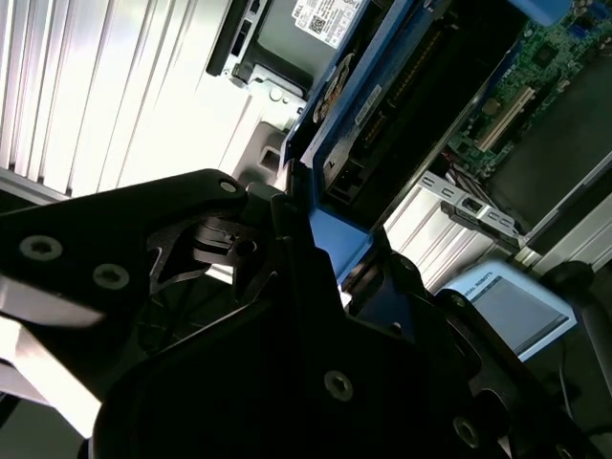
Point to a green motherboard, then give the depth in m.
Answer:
(540, 54), 0.422 m

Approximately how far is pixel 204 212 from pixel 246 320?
34mm

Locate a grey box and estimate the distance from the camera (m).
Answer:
(277, 43), 0.295 m

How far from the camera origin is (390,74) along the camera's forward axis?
0.403 feet

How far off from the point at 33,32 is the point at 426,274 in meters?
0.62

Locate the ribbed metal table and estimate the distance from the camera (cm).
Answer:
(116, 85), 47.0 cm

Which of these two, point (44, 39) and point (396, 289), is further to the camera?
point (44, 39)

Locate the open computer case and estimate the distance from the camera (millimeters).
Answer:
(477,210), 352 millimeters

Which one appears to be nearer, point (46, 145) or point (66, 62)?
point (66, 62)

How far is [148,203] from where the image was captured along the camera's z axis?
0.09m

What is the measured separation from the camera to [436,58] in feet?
0.37

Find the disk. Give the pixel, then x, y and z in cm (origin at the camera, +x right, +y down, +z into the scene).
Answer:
(325, 21), at (1.6, -15.7, 28.7)

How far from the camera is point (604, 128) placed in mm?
346

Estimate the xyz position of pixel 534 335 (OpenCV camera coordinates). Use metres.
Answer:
(0.392, 0.184, 0.641)

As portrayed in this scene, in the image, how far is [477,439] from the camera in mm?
72

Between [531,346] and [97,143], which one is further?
[531,346]

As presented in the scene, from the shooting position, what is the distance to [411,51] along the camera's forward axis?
4.54 inches

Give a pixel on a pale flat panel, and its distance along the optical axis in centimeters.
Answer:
[515, 306], 60.2 centimeters

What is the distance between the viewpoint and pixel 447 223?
1.845ft

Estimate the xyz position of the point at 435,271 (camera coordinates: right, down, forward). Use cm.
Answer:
(21.0, 7.0, 60.8)

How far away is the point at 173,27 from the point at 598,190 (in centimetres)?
47.2

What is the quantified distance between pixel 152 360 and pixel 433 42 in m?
0.11

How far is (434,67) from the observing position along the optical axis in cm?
11.4
